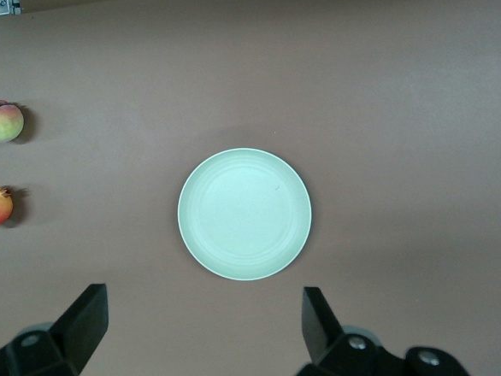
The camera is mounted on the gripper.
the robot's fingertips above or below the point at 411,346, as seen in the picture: Above.
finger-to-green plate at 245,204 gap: 41.6 cm.
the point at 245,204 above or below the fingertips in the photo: Above.
